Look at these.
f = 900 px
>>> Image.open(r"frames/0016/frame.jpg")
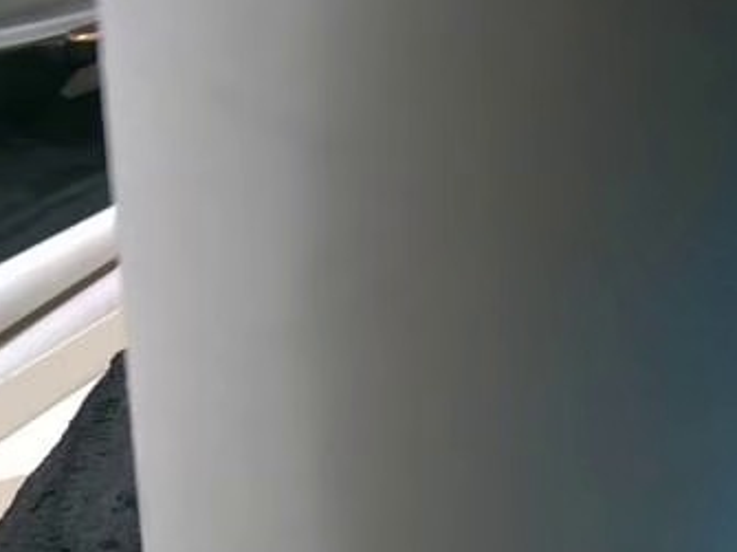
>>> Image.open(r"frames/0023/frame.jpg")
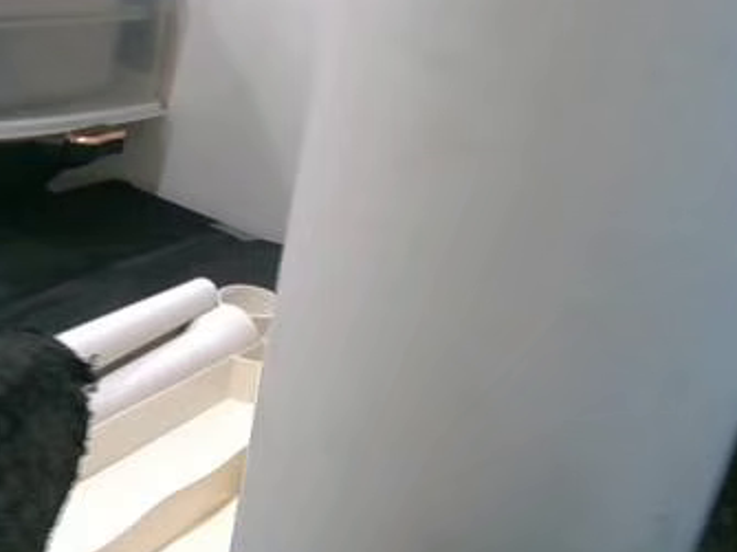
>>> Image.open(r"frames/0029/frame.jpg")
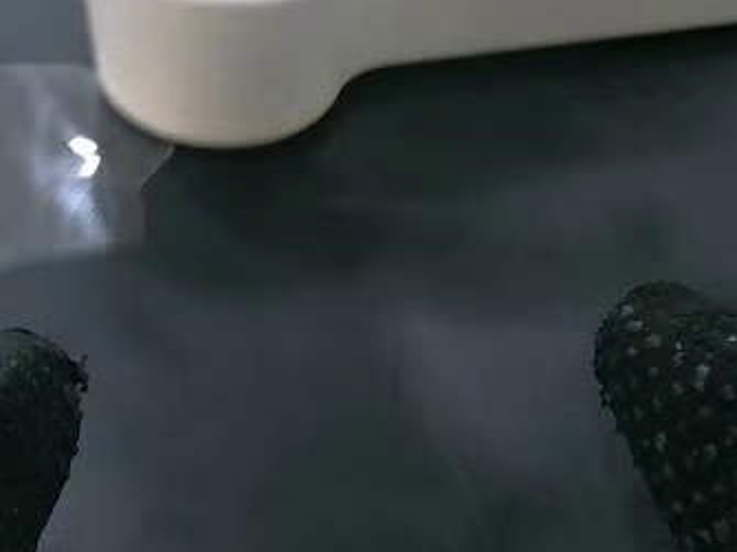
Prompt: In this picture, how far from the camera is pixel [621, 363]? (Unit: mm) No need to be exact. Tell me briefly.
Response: About 100 millimeters.

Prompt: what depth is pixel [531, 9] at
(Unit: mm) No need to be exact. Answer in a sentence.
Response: It's 192 millimeters away.

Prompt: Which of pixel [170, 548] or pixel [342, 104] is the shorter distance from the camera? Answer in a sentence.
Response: That's pixel [170, 548].

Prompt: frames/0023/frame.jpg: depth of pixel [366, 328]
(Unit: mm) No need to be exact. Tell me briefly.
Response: About 67 millimeters from the camera.

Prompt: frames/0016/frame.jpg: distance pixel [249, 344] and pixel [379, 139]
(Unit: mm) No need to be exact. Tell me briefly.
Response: About 15 millimeters, straight-line.

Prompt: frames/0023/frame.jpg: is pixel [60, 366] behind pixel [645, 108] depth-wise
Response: yes

